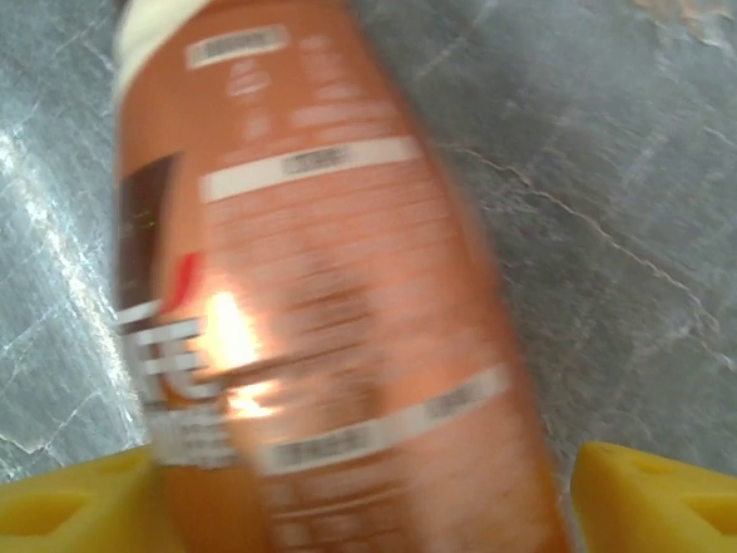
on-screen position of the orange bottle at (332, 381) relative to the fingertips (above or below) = above
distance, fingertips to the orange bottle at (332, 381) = 49 mm
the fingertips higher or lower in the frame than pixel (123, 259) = lower
